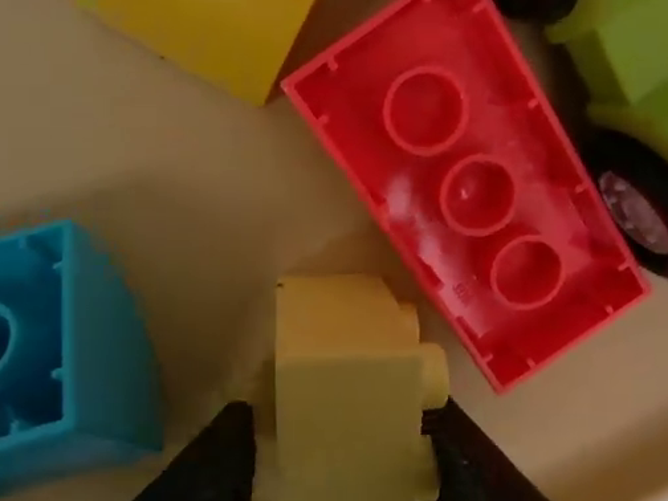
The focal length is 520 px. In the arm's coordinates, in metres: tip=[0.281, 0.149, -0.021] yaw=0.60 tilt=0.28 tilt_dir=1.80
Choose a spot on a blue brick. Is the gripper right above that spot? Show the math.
Blue brick: at (108, 365)
Going straight down, the gripper lands at: (340, 426)
Offset right in the picture ~ -0.037 m
Offset up in the picture ~ 0.018 m
Picture right, in the arm's axes = (cos(yaw), sin(yaw)) = (cos(0.60), sin(0.60)) = (0.825, 0.565)
Picture up, in the arm's axes = (-sin(yaw), cos(yaw)) = (-0.565, 0.825)
Move = offset right * picture right + offset up * picture up = -0.037 * (0.825, 0.565) + 0.018 * (-0.565, 0.825) = (-0.041, -0.006) m
New position = tip + move = (0.281, 0.149) + (-0.041, -0.006) = (0.240, 0.143) m
Length of the move = sqrt((-0.041)**2 + (-0.006)**2) = 0.041 m
Lined up (within 0.02 m)? 0.041 >= 0.02, so no
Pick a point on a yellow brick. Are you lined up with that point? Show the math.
Yellow brick: at (350, 414)
Going straight down, the gripper lands at: (340, 426)
Offset right in the picture ~ -0.001 m
Offset up in the picture ~ 0.015 m
Picture right, in the arm's axes = (cos(yaw), sin(yaw)) = (cos(0.60), sin(0.60)) = (0.825, 0.565)
Picture up, in the arm's axes = (-sin(yaw), cos(yaw)) = (-0.565, 0.825)
Move = offset right * picture right + offset up * picture up = -0.001 * (0.825, 0.565) + 0.015 * (-0.565, 0.825) = (-0.009, 0.012) m
New position = tip + move = (0.281, 0.149) + (-0.009, 0.012) = (0.272, 0.161) m
Length of the move = sqrt((-0.009)**2 + 0.012**2) = 0.015 m
Lined up (within 0.02 m)? 0.015 < 0.02, so yes
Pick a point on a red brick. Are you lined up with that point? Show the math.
Red brick: at (538, 275)
Going straight down, the gripper lands at: (340, 426)
Offset right in the picture ~ 0.034 m
Offset up in the picture ~ 0.029 m
Picture right, in the arm's axes = (cos(yaw), sin(yaw)) = (cos(0.60), sin(0.60)) = (0.825, 0.565)
Picture up, in the arm's axes = (-sin(yaw), cos(yaw)) = (-0.565, 0.825)
Move = offset right * picture right + offset up * picture up = 0.034 * (0.825, 0.565) + 0.029 * (-0.565, 0.825) = (0.012, 0.043) m
New position = tip + move = (0.281, 0.149) + (0.012, 0.043) = (0.293, 0.192) m
Length of the move = sqrt(0.012**2 + 0.043**2) = 0.045 m
Lined up (within 0.02 m)? 0.045 >= 0.02, so no
